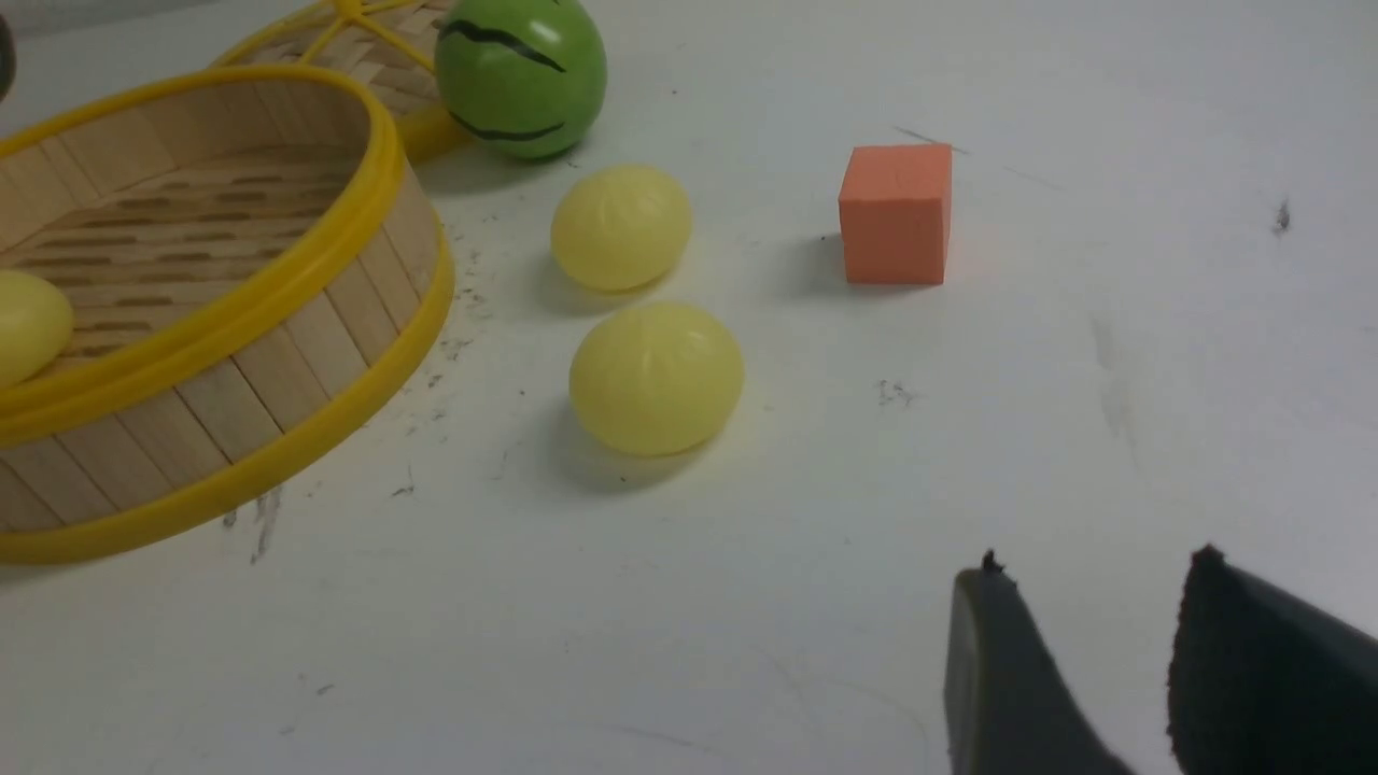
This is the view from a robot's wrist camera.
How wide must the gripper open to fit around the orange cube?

approximately 1.4 inches

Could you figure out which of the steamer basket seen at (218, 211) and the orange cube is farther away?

the steamer basket

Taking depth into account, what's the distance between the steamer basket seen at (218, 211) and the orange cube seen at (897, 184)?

approximately 11.2 inches

